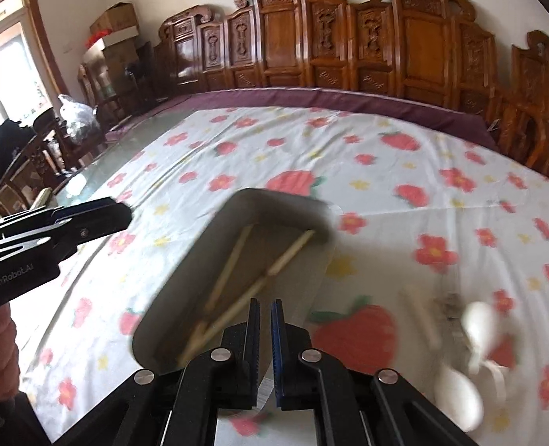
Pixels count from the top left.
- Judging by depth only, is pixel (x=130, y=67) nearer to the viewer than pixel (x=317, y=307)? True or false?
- False.
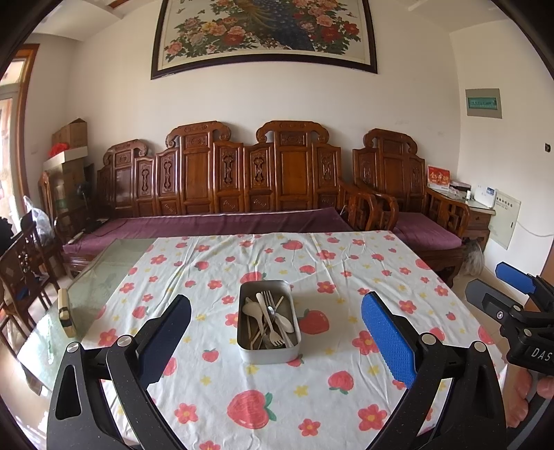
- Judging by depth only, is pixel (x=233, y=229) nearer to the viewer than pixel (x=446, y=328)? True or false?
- False.
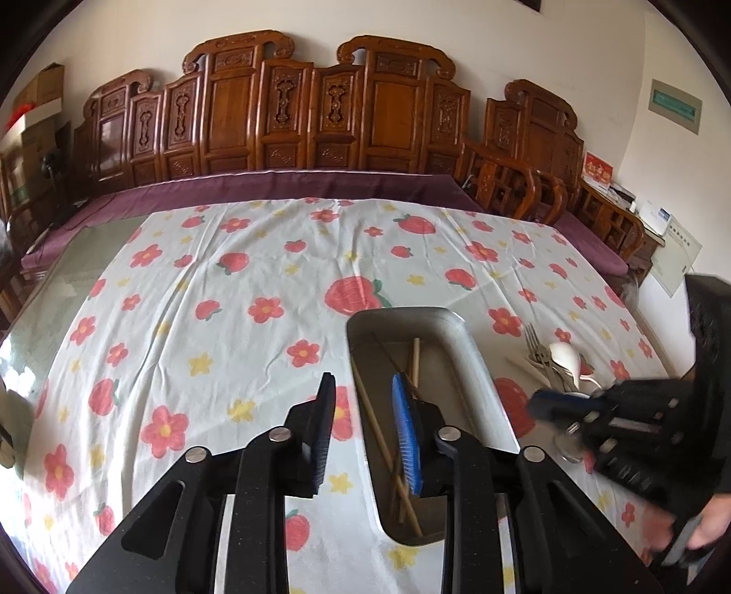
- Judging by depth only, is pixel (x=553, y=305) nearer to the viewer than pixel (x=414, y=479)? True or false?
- False.
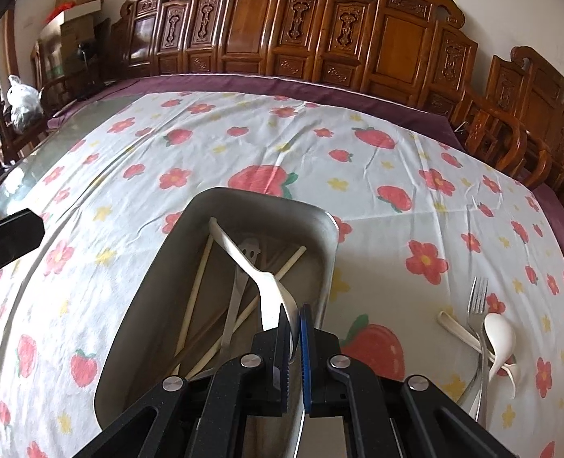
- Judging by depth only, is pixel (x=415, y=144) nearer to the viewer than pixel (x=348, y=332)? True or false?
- False.
